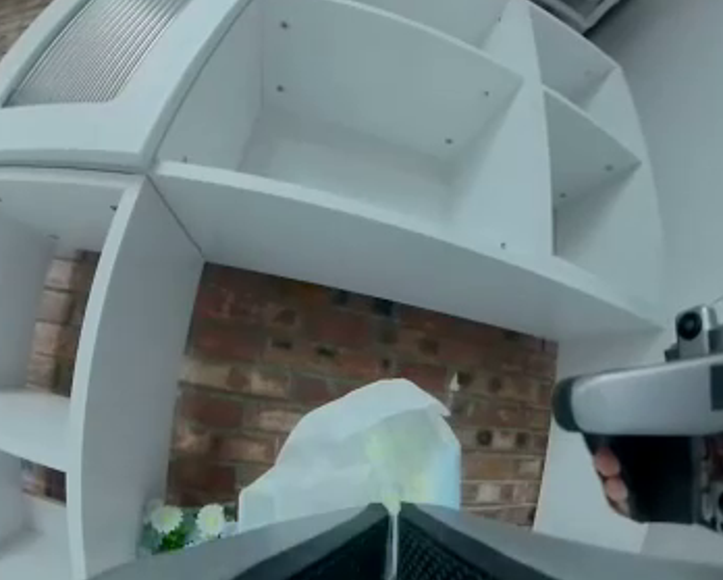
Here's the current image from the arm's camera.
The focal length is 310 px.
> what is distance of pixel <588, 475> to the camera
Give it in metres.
roughly 0.411 m
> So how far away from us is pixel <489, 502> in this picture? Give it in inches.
roughly 21.2 in
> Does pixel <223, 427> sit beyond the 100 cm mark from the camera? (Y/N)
N
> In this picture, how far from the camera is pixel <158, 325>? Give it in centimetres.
roughly 33.7 cm
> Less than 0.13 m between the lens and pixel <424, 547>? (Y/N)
Y
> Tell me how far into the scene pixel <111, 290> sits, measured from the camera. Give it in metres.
roughly 0.233 m
